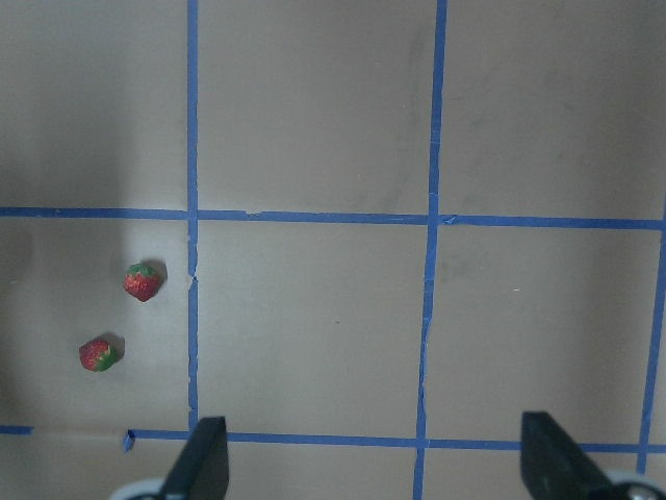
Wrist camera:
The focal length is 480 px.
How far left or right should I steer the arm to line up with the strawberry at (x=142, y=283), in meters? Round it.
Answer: left by 0.20
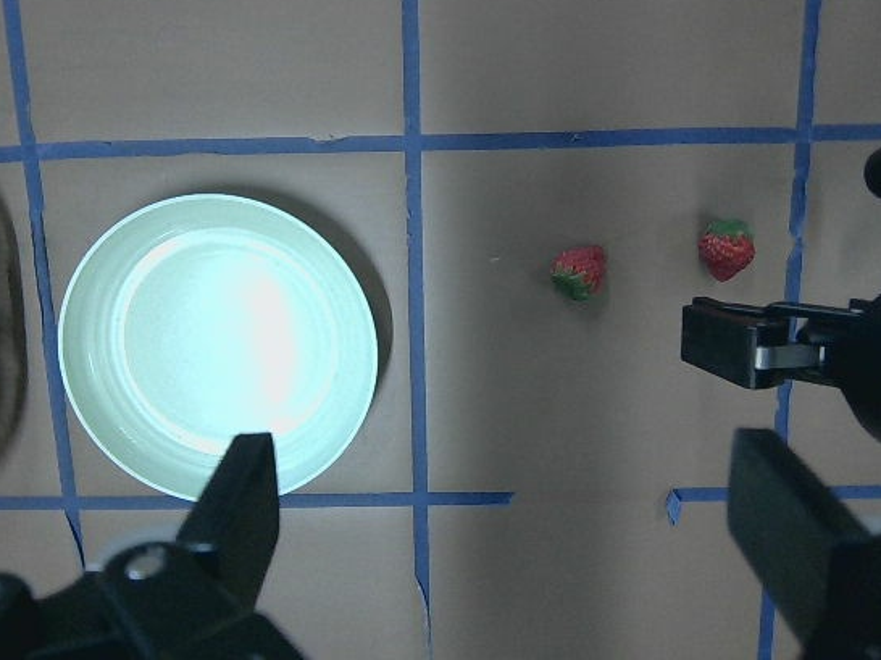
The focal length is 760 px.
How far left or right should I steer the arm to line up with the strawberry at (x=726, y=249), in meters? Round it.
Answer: right by 0.15
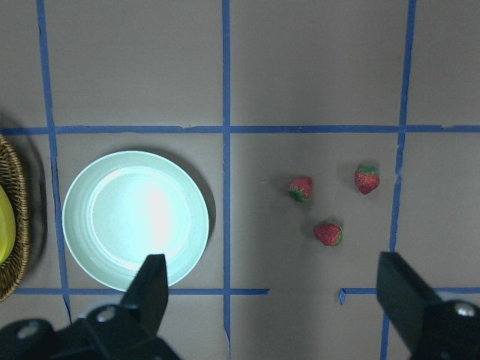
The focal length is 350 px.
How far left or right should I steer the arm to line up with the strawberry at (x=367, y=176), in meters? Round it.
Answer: right by 0.14
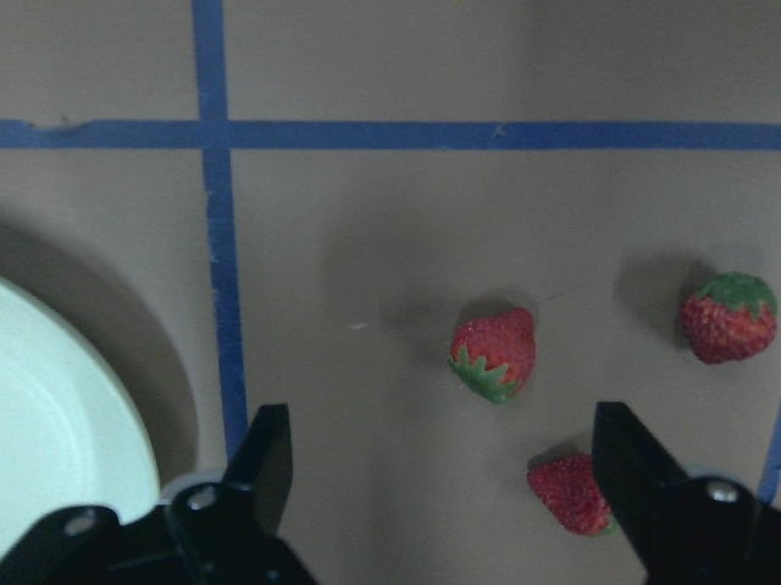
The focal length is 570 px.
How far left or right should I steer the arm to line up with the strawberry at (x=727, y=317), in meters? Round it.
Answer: right by 0.10
